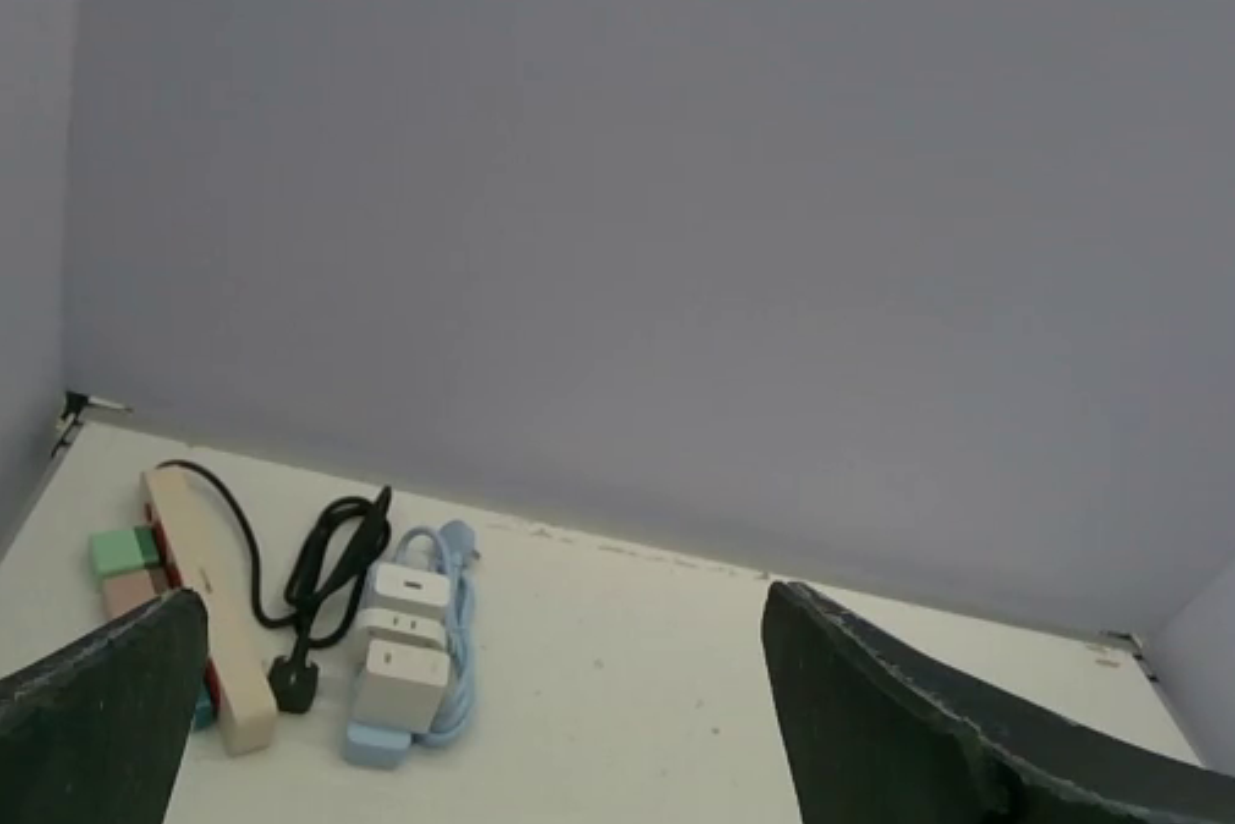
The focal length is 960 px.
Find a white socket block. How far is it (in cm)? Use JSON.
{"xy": [402, 690], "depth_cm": 62.7}
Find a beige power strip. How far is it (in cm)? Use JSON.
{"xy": [248, 712], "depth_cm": 61.1}
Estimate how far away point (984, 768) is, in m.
0.080
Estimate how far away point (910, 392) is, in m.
0.862
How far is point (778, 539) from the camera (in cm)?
96.8
